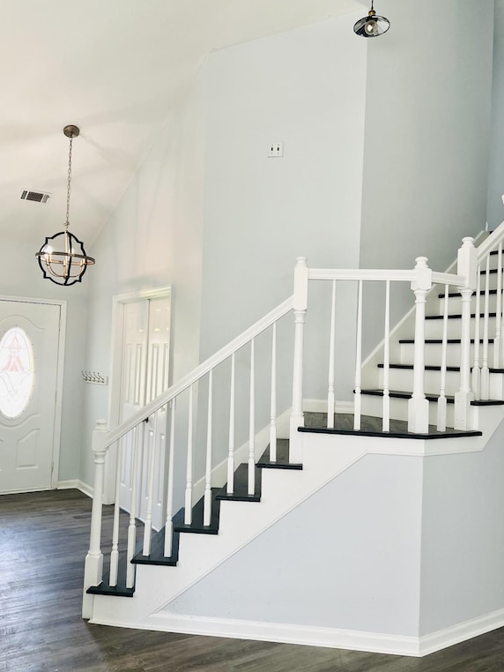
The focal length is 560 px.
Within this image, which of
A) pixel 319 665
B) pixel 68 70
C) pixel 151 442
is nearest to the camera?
pixel 319 665

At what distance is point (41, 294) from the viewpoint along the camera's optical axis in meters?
5.82

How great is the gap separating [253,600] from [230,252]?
221 centimetres

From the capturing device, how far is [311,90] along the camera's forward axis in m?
3.81

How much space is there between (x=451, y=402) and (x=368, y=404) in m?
0.60

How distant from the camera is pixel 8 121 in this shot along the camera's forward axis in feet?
13.5

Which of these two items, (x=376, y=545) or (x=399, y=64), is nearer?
(x=376, y=545)

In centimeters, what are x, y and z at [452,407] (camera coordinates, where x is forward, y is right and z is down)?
(310, 111, 40)

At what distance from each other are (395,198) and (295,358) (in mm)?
1728

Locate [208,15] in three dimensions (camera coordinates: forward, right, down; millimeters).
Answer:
(3647, -285, -2089)

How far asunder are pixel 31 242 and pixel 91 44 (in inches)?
103

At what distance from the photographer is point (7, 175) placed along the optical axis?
472cm

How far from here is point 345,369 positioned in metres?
3.70

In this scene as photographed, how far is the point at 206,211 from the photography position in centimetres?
390

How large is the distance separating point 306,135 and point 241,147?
0.45 meters

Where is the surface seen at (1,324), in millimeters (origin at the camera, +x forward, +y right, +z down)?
(5575, -2528, -119)

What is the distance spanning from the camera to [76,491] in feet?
19.0

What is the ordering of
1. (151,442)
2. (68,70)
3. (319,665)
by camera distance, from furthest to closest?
(68,70) > (151,442) > (319,665)

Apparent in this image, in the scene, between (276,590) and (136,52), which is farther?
(136,52)

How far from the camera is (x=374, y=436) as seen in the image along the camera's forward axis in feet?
8.89

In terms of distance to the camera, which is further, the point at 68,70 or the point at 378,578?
the point at 68,70

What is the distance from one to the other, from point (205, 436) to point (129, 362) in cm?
176

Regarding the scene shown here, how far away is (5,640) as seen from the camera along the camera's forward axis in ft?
8.85
